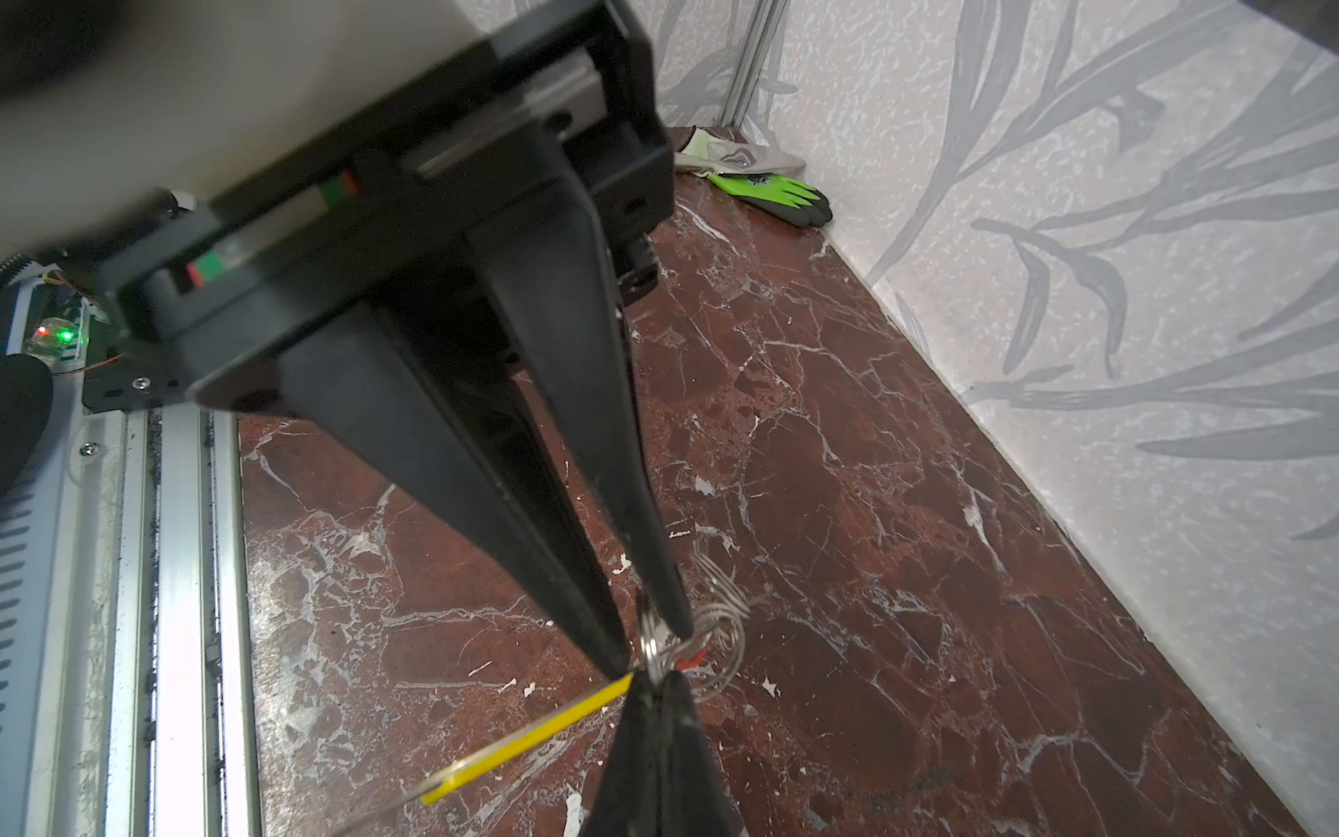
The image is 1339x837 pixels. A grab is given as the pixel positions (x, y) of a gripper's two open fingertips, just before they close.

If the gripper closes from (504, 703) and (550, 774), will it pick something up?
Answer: Yes

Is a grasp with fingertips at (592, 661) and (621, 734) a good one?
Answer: No

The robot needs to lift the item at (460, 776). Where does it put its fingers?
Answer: [[501, 717], [517, 778]]

